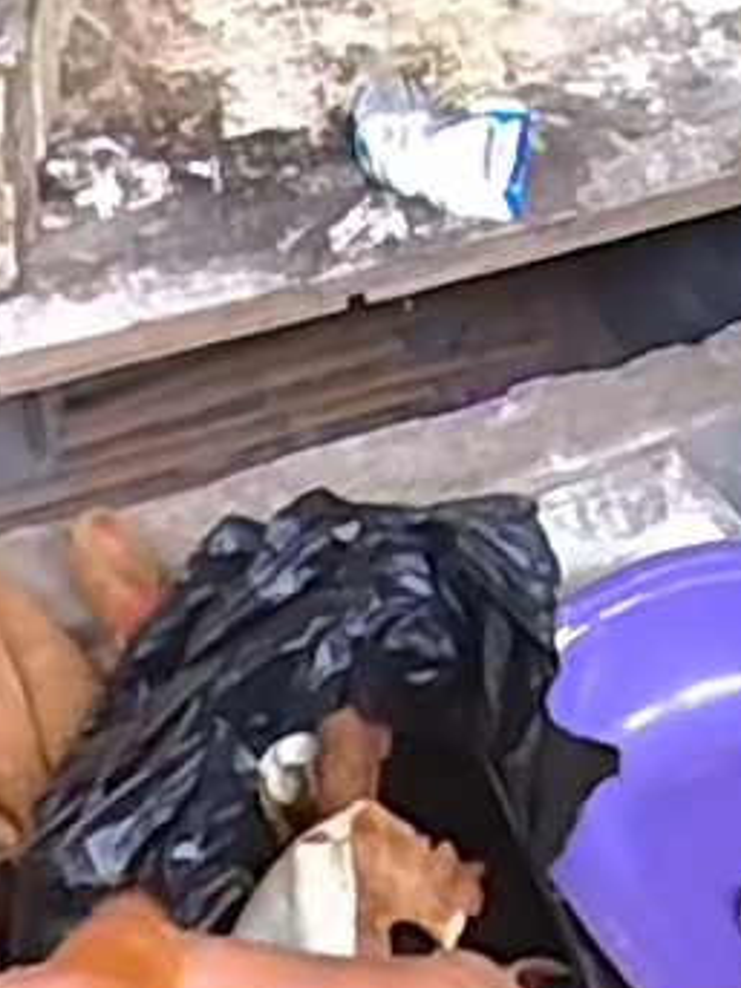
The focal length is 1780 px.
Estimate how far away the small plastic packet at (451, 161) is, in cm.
108.8
